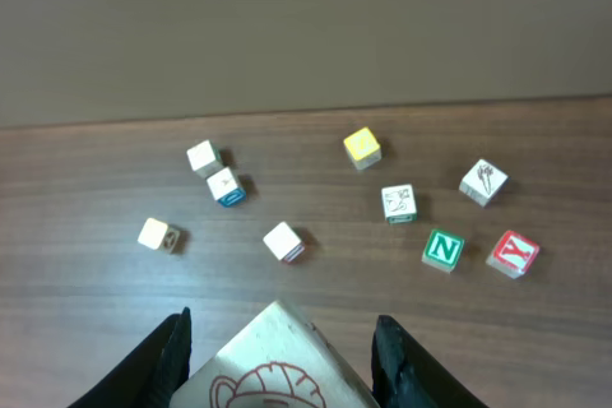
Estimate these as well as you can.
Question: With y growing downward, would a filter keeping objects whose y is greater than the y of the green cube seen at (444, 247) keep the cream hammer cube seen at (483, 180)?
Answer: No.

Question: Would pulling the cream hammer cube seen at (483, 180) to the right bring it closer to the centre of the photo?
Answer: No.

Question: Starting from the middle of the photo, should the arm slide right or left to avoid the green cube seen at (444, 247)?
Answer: Left.

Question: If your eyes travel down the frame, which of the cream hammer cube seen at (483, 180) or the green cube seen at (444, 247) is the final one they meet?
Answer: The green cube.

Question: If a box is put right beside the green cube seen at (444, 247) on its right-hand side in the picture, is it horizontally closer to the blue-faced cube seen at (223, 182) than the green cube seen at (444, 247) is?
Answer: No.

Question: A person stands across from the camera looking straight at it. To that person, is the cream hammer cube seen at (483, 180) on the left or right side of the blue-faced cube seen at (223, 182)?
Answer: Left.

